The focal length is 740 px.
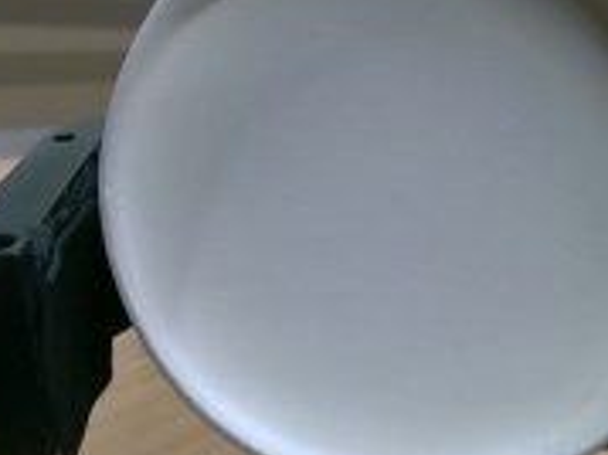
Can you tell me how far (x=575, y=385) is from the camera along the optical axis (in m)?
0.08

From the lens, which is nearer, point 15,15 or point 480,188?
point 480,188

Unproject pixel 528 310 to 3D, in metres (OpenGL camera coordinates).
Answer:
(0.023, -0.009, -0.078)

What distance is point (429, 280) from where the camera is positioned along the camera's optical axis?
79 millimetres

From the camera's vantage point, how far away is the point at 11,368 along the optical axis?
0.07 m

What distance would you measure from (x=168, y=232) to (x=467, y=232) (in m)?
0.03

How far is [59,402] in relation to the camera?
7.7 cm

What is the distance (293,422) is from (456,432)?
0.65 inches

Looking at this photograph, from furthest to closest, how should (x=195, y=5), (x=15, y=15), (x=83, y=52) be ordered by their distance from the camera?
(x=83, y=52) → (x=15, y=15) → (x=195, y=5)

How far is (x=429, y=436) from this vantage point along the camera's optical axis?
0.253 feet

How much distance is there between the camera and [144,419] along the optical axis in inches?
11.44

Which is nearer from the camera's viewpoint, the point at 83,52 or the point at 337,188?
the point at 337,188

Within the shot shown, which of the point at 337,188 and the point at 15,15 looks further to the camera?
the point at 15,15

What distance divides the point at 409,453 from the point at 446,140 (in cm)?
3.2

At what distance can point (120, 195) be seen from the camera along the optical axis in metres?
0.08

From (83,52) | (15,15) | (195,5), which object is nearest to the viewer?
(195,5)

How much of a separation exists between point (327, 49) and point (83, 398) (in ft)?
0.15

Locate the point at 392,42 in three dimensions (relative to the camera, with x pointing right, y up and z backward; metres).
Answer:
(0.010, 0.020, -0.079)

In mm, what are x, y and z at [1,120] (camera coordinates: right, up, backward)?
(-672, 239, -1614)

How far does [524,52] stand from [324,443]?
0.05 metres

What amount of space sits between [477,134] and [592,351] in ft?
0.08

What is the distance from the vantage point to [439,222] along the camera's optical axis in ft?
0.26

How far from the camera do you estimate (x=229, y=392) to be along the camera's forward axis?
77 mm
